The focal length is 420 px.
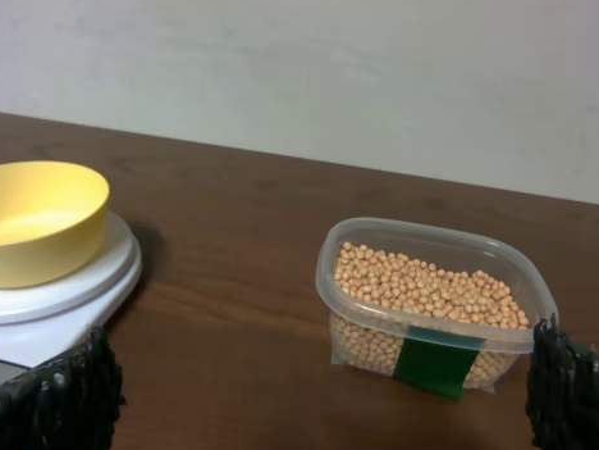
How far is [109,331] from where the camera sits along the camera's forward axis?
314 millimetres

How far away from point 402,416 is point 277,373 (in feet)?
0.288

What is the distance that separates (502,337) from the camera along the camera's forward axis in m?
0.232

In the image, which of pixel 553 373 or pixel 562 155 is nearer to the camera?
pixel 553 373

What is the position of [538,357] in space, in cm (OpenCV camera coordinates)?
(5.0, 2.7, 8.4)

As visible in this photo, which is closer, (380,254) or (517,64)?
(380,254)

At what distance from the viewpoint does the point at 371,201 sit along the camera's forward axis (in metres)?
0.508

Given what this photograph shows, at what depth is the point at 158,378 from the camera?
0.282 metres

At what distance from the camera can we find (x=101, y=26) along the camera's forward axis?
1.848 ft

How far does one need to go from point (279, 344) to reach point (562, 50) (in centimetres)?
48.2

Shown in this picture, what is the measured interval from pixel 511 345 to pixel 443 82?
0.394 meters

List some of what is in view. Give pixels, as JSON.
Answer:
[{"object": "clear plastic tub", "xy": [327, 283]}]

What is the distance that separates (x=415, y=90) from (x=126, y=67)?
0.399 m

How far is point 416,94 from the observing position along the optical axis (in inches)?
21.26

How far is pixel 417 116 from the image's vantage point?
0.553m

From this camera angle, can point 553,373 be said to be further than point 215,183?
No

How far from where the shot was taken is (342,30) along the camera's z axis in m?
0.515

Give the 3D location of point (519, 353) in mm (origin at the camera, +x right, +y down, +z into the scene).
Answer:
(126, 74, 233)
